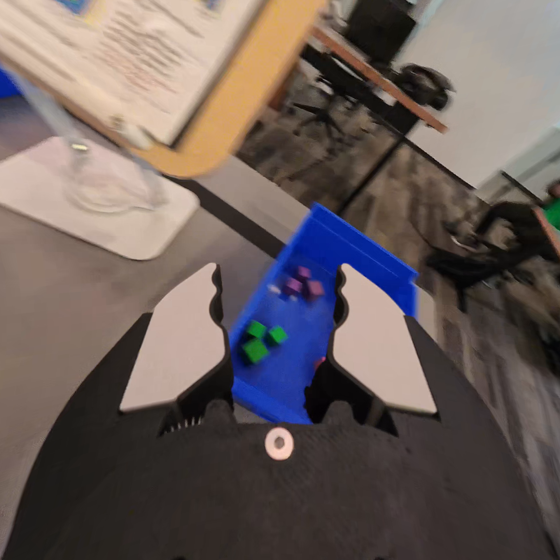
Depth to point (319,114), please. Measure in centimetres.

234

Work out how far the blue box near (357,251) is from point (319,114). Measure in centimetres.

253

If I'm looking through this camera, how far away is the blue box near (357,251) (centimetres)?

41

